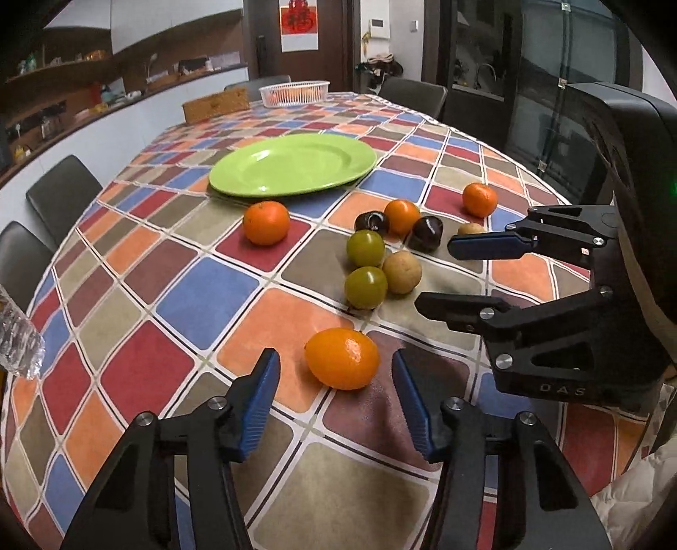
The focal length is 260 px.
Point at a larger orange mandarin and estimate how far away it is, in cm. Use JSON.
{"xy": [342, 358], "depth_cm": 12.2}
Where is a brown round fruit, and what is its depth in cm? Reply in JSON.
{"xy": [403, 270], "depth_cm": 16.5}
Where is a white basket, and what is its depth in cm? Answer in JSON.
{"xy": [306, 92], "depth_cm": 71.6}
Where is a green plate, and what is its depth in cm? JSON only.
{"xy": [297, 163], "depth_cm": 32.9}
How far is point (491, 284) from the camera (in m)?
0.18
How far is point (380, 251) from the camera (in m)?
0.18
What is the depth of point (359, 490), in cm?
9.8
